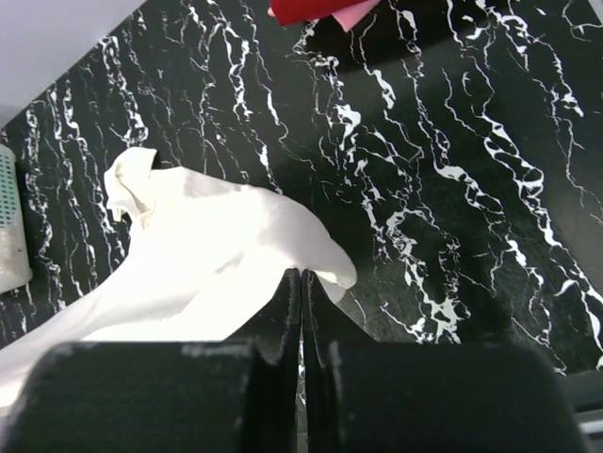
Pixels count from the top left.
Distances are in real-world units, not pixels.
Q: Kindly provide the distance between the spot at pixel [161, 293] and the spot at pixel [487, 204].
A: 43.8 centimeters
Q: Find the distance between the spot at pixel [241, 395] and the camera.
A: 3.4 centimeters
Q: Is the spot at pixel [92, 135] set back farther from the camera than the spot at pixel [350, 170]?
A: yes
